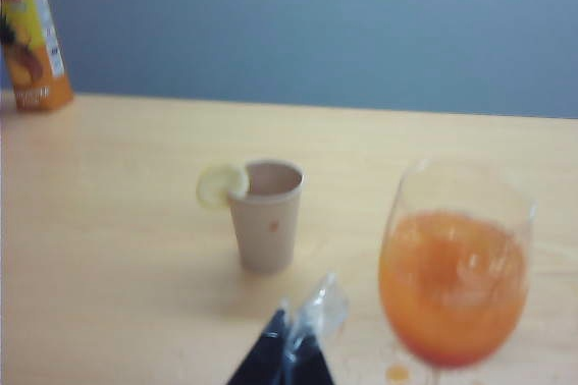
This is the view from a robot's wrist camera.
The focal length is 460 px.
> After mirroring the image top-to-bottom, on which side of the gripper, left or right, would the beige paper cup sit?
left
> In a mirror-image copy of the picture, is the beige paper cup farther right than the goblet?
yes
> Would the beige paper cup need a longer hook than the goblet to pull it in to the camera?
yes
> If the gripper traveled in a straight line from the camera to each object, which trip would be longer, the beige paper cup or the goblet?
the beige paper cup
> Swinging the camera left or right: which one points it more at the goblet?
right
